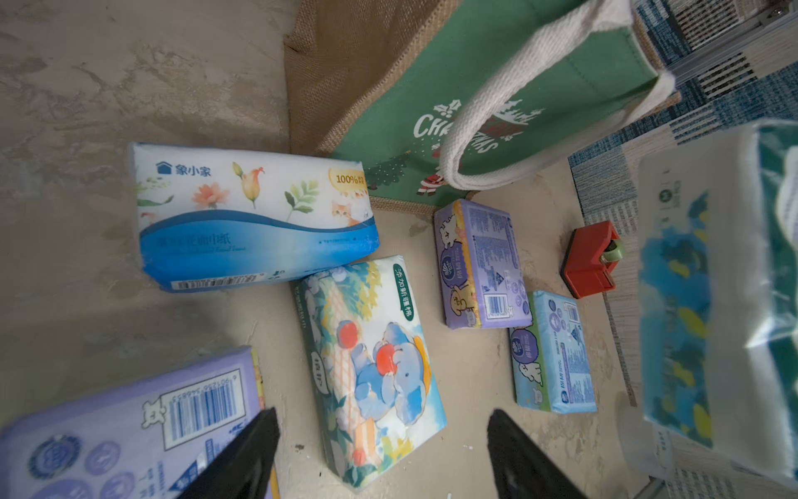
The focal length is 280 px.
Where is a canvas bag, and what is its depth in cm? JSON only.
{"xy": [439, 90], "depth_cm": 18.0}
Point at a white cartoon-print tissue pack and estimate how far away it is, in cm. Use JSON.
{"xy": [245, 217], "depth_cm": 15.3}
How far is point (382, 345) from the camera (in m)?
0.21
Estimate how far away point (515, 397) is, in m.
0.36
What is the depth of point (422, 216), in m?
0.34
